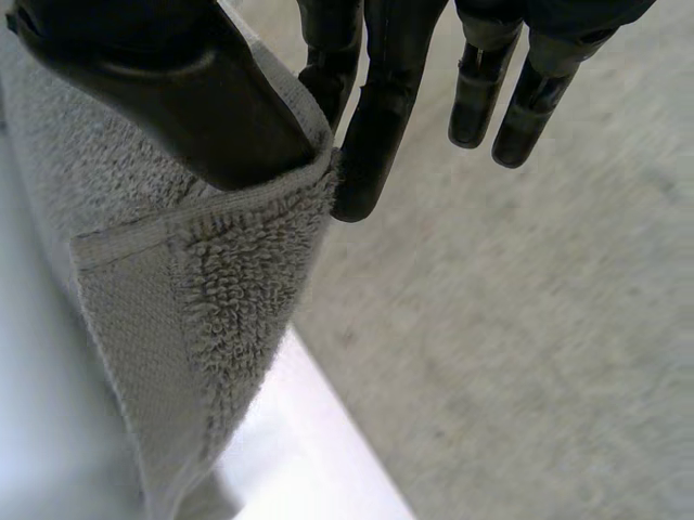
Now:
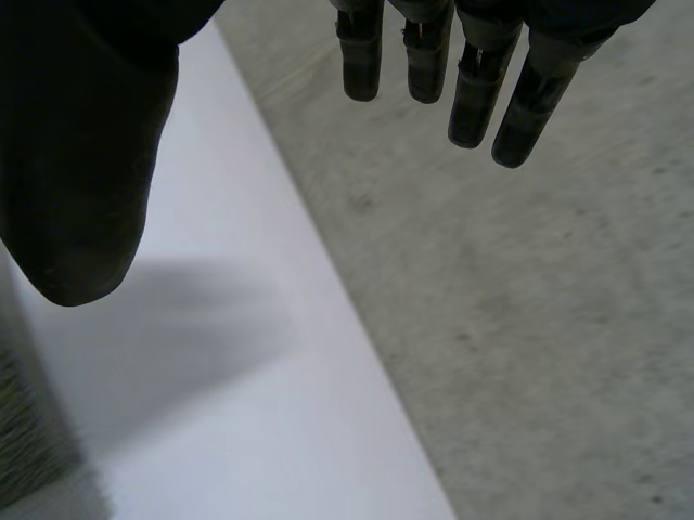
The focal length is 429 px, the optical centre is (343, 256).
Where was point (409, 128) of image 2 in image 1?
[372, 276]
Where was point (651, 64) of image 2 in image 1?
[532, 217]
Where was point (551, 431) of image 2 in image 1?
[521, 504]
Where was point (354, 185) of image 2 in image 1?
[338, 323]
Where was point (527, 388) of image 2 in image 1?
[496, 470]
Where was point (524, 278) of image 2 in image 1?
[476, 382]
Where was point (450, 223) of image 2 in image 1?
[414, 345]
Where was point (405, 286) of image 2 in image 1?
[388, 398]
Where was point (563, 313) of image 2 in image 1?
[510, 406]
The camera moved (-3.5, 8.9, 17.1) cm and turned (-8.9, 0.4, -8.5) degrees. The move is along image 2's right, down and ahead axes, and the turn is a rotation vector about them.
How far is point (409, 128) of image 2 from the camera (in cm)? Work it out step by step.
In image 1: (372, 276)
Lens distortion: small
Corrected for the turn = (372, 276) rotated by (8.9, -0.4, 8.5) degrees = (371, 213)
Parallax in y = 213 − 128 = 85 px
Pixels from centre = 213 − 256 = -43 px
Depth = (focal length × move down − pixels from centre × move ahead) / parallax = (429 × 8.9 − (-43) × 17.1) / 85 = (3818.1 − (-735.3)) / 85 = 4553.4 / 85 = 53.6 cm
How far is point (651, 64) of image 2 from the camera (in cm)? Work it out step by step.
In image 1: (532, 217)
Lens distortion: small
Corrected for the turn = (532, 217) rotated by (8.9, -0.4, 8.5) degrees = (541, 178)
Parallax in y = 178 − 64 = 114 px
Pixels from centre = 178 − 256 = -78 px
Depth = (focal length × move down − pixels from centre × move ahead) / parallax = (429 × 8.9 − (-78) × 17.1) / 114 = (3818.1 − (-1333.8)) / 114 = 5151.9 / 114 = 45.2 cm
